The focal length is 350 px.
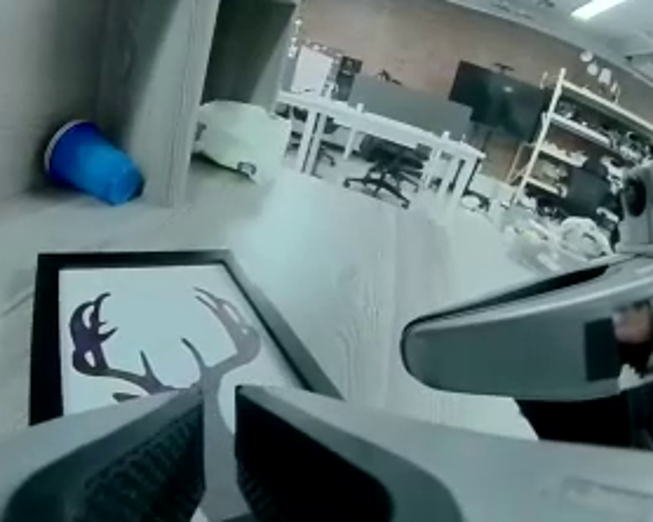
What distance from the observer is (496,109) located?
4.490m

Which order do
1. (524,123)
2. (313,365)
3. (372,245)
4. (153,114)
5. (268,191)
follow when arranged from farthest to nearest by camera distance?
(524,123) → (268,191) → (372,245) → (153,114) → (313,365)

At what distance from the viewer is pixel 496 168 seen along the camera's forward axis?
471.1cm

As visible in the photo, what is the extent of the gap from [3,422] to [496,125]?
5.361 meters

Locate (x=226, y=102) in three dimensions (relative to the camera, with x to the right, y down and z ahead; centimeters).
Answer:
(-14.3, -24.5, 49.6)

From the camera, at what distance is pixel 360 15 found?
477.4 cm

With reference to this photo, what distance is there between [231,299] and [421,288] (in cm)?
22.0

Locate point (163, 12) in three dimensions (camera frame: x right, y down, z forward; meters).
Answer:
(-0.139, -0.235, 0.260)

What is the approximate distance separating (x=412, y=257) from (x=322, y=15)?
5733 mm

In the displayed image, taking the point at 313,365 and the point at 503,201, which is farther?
the point at 503,201

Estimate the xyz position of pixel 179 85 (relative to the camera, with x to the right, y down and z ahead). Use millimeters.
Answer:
(-131, -167, 289)

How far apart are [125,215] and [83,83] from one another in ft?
0.511

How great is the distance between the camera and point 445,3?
454.6 centimetres

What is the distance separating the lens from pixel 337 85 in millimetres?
2626

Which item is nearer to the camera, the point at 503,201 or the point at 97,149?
the point at 97,149

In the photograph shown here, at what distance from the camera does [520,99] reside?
4388 mm

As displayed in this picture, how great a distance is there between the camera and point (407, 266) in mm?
419

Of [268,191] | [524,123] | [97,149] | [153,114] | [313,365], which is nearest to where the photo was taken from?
[313,365]

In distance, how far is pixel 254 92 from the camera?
52.2 cm

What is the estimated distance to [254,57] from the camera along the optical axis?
1.638 feet

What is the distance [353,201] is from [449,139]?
7.091ft

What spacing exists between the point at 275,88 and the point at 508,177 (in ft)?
16.296

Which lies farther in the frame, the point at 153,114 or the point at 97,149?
the point at 153,114
